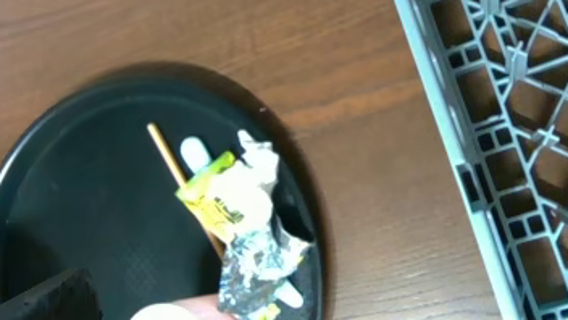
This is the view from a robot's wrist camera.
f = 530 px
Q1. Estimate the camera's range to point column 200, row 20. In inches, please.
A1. Approx. 19.5 in.

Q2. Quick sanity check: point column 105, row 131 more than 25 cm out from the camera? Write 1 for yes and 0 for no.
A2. 1

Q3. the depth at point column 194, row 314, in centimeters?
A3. Approx. 38.6 cm.

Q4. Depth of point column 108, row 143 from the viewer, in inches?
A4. Approx. 20.6 in.

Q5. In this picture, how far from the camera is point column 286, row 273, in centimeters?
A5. Approx. 42.5 cm.

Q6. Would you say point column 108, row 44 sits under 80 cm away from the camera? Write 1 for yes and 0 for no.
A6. 1

